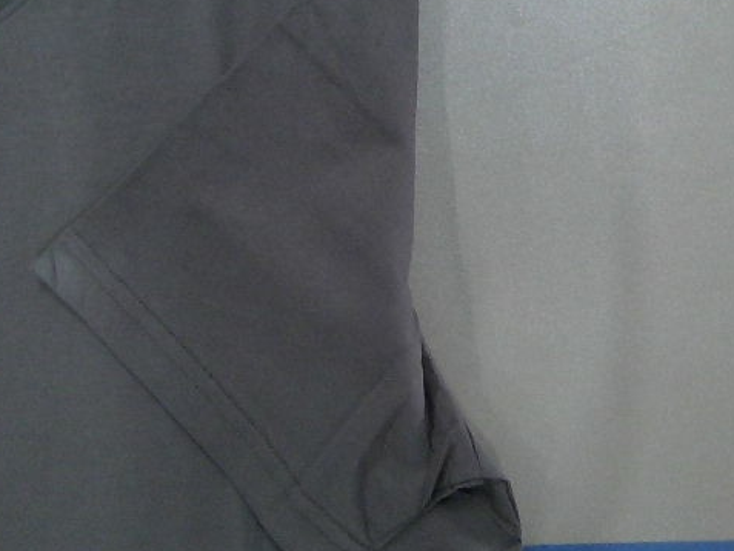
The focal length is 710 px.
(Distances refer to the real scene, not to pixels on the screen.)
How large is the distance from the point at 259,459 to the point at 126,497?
0.057 meters

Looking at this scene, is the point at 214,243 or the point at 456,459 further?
the point at 214,243

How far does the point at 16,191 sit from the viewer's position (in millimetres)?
295

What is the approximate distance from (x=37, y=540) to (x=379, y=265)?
175 mm

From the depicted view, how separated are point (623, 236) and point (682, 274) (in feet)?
0.085

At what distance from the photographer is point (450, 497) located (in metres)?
0.265

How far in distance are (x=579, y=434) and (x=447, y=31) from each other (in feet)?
0.535

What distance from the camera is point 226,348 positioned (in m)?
0.279

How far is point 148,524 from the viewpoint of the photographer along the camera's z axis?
283 mm

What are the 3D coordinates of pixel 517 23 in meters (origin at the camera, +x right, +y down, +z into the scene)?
(0.058, -0.097, 0.273)

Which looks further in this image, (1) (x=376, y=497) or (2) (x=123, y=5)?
(2) (x=123, y=5)

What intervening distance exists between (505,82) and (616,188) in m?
0.059

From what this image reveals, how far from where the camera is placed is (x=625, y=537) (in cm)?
26.1

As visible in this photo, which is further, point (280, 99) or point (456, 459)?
point (280, 99)

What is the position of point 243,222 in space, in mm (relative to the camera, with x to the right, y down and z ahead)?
(-48, -21, 281)

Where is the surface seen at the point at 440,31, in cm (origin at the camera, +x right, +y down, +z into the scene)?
(2.9, -9.5, 27.7)

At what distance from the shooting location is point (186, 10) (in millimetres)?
289

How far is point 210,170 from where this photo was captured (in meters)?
0.285

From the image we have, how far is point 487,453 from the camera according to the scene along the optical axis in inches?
10.47

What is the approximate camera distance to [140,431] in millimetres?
285

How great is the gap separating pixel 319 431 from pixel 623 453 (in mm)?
115
